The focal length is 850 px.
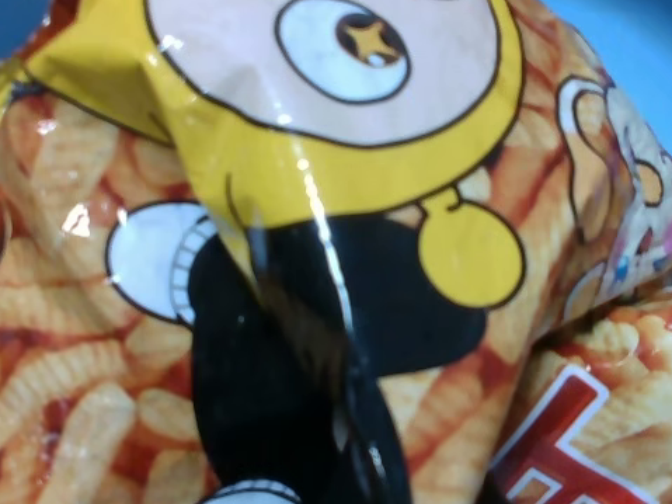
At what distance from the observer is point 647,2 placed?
0.181m

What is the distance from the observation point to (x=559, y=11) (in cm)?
18.7

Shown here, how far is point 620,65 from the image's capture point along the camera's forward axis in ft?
0.608

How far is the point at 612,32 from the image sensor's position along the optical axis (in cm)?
18.6
